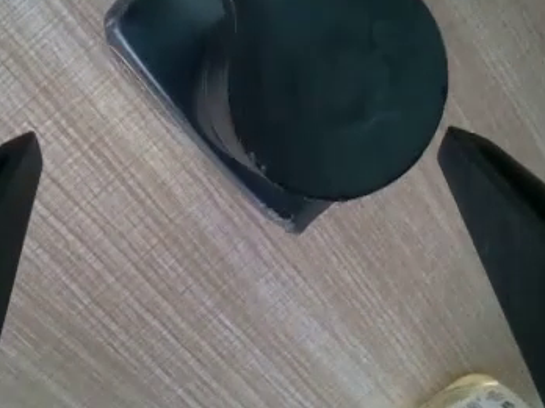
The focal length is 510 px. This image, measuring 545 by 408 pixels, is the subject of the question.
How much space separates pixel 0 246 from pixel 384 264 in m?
0.174

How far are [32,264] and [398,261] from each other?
15.3cm

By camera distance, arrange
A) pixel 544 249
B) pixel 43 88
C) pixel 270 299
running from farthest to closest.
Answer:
pixel 270 299
pixel 43 88
pixel 544 249

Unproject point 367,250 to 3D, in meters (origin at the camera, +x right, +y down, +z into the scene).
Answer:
(0.039, 0.020, 0.229)

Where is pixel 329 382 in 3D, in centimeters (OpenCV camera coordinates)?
(2.4, 7.9, 23.8)

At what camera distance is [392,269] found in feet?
0.771

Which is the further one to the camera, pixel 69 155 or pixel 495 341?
pixel 495 341

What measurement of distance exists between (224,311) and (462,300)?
111mm

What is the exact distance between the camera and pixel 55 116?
0.176m

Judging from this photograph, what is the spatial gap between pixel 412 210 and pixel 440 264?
1.19 inches

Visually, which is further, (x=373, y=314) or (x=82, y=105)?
(x=373, y=314)

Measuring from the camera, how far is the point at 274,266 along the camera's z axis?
21.7cm

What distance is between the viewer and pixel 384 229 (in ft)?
0.751

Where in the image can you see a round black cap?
[332, 74]

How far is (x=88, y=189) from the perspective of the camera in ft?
0.608

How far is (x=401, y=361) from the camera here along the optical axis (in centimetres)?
24.7

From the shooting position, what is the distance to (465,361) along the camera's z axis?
258 millimetres

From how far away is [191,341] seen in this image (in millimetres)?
213
